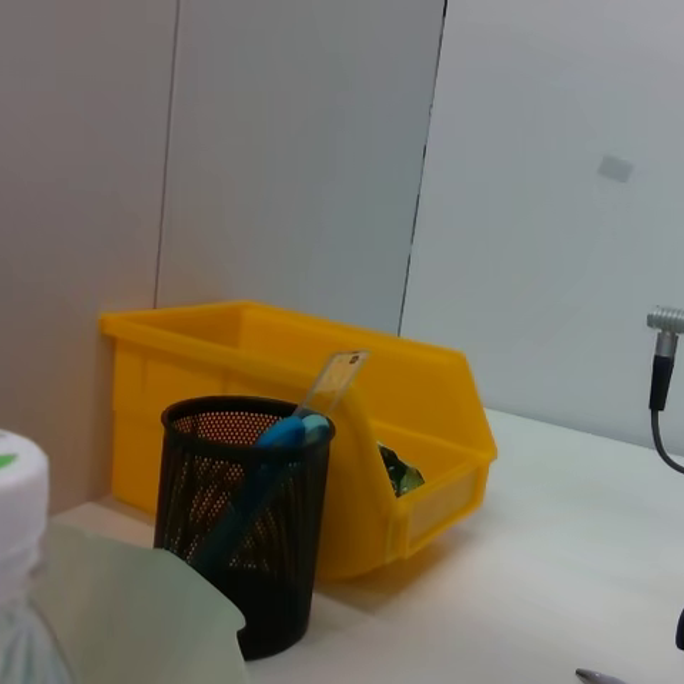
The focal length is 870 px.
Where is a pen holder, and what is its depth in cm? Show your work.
Position in the image: (238, 502)
Edge pixels: (157, 516), (318, 537)
Apparent size = √((318 - 157)² + (537 - 516)²) = 162 px
True size ≈ 7.6 cm
Depth = focal length · true size / apparent size = 870 · 7.6 / 162 = 40.8 cm
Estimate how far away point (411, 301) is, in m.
0.94
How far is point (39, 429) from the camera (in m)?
0.50
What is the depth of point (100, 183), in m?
0.51
